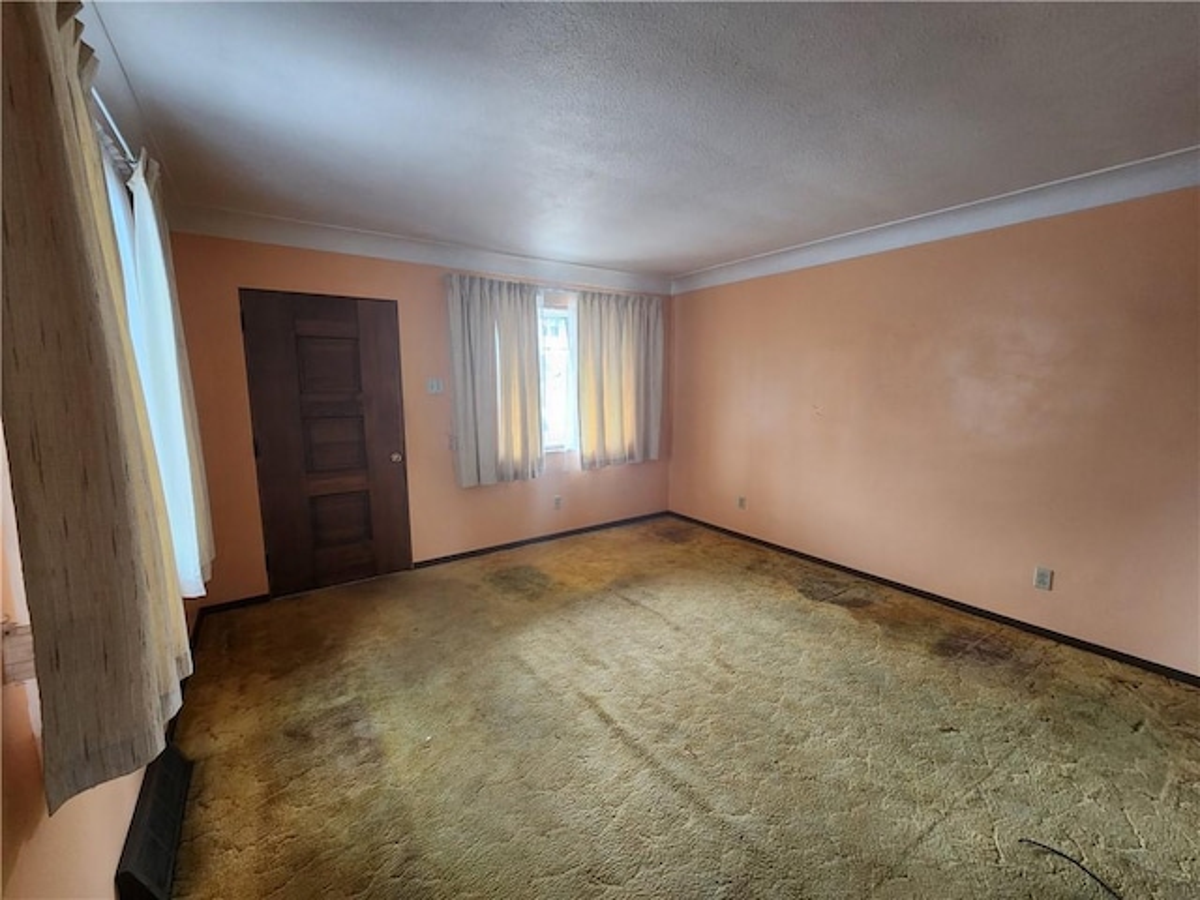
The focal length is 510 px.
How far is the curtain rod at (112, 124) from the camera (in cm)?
187.0
